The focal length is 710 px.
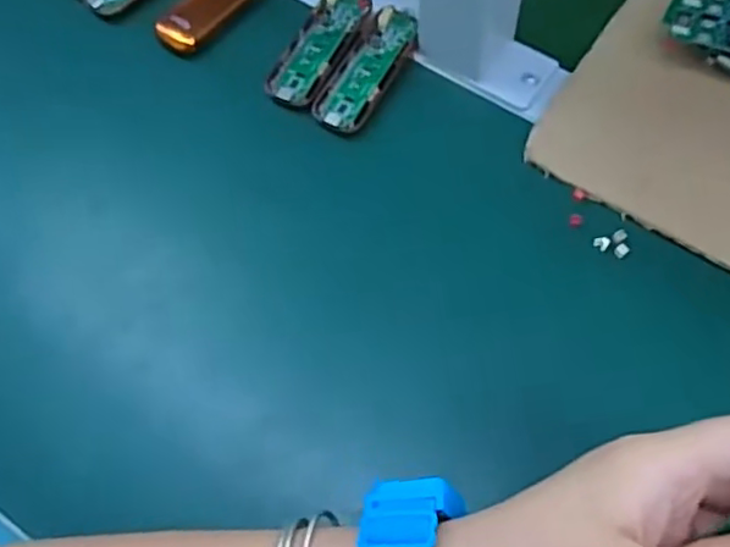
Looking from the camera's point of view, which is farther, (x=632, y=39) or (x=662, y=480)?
(x=632, y=39)

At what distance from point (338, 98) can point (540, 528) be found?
248 mm

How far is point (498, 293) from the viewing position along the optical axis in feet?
1.308

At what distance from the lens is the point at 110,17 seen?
41.9cm

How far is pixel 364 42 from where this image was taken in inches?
15.41

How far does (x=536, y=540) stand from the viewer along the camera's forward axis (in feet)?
0.680

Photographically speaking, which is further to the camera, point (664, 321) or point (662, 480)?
point (664, 321)

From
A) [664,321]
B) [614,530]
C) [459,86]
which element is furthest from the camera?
[459,86]

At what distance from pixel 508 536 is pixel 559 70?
0.879 ft

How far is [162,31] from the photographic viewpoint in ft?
1.327

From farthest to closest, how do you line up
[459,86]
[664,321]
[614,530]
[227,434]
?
[227,434], [459,86], [664,321], [614,530]

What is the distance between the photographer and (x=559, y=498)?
21.1 centimetres

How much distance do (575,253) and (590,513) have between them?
17.3 centimetres

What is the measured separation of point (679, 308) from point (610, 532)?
0.531 feet

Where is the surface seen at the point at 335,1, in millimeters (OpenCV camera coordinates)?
(-17, -155, 402)

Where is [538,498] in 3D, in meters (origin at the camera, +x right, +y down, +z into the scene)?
(0.053, 0.068, 0.214)

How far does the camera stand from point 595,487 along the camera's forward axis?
0.209 metres

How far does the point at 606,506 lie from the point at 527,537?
2.5cm

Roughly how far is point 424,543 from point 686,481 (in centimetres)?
8.0

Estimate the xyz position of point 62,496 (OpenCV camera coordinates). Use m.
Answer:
(-0.489, 0.362, 1.211)

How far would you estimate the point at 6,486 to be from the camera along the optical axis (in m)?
1.204

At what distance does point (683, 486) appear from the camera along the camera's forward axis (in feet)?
0.672

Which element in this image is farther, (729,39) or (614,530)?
(729,39)
